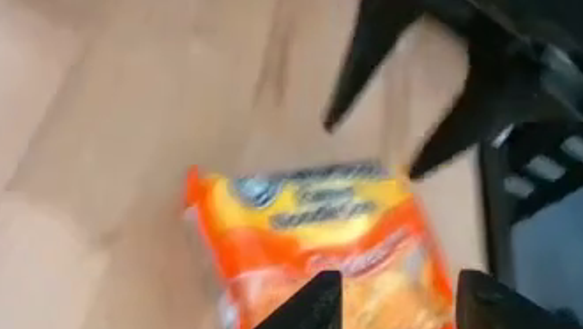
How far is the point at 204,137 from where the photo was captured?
31.5 cm

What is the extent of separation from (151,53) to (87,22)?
35 millimetres

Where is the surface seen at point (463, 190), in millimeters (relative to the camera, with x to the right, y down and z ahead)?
(129, 19, 418)

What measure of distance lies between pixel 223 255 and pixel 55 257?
0.068m

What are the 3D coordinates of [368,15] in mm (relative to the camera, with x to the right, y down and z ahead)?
(32, -61, 237)

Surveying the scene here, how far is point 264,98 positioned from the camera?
13.98 inches

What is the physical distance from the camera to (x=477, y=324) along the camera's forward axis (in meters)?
0.089

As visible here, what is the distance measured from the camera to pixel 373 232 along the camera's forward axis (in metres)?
0.293

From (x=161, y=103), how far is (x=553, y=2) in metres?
0.203

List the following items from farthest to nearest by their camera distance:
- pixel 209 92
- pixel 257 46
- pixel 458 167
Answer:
pixel 458 167 → pixel 257 46 → pixel 209 92

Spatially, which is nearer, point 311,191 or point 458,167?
point 311,191

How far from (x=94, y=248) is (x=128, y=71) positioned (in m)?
0.104

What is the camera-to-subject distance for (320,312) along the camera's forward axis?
0.275 ft

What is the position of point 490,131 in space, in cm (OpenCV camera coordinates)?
(8.8, -1.4, 24.7)

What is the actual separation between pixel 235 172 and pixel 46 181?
0.095 m

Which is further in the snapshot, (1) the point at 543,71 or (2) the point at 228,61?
(2) the point at 228,61

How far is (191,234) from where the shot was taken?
0.920ft

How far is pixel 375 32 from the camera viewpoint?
23.4cm

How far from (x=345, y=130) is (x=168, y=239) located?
15.4 cm

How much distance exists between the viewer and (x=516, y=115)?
0.792ft

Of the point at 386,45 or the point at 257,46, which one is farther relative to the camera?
the point at 257,46

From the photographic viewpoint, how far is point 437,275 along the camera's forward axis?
1.015 ft

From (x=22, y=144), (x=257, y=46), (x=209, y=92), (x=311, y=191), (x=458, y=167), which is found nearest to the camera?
(x=22, y=144)
